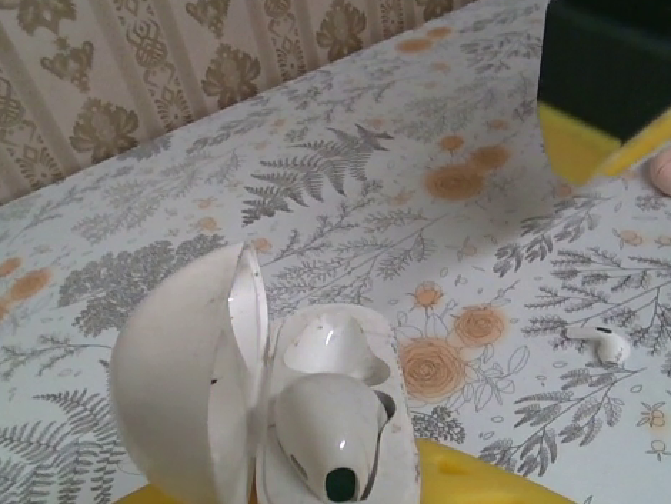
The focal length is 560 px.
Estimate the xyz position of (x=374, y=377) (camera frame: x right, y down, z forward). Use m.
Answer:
(0.006, 0.019, 0.083)

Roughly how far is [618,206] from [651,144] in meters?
0.14

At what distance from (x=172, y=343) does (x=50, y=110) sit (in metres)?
0.53

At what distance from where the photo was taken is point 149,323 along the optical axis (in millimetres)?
68

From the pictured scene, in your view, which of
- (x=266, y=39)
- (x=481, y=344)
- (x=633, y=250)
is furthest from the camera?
(x=266, y=39)

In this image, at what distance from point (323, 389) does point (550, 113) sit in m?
0.18

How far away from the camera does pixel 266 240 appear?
1.355ft

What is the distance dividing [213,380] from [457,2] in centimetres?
74.2

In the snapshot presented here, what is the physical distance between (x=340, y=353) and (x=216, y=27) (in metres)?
0.54

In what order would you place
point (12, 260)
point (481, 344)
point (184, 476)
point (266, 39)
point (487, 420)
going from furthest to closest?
1. point (266, 39)
2. point (12, 260)
3. point (481, 344)
4. point (487, 420)
5. point (184, 476)

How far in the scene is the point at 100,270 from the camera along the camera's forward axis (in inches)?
16.53

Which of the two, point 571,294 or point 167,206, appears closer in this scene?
point 571,294

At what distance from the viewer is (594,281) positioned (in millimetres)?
331

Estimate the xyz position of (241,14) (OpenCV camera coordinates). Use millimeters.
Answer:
(-95, -240, 566)

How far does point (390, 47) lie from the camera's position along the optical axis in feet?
2.09

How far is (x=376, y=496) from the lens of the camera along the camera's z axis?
0.204ft

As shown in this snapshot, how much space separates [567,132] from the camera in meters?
0.21

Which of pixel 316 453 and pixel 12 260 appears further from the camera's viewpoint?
pixel 12 260

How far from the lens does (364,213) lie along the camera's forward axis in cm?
41.7

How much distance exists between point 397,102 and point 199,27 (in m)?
0.21

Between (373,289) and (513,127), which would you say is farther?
(513,127)

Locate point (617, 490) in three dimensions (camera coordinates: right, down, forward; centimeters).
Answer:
(12.4, 10.5, 24.1)

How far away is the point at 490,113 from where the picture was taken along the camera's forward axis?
19.36 inches
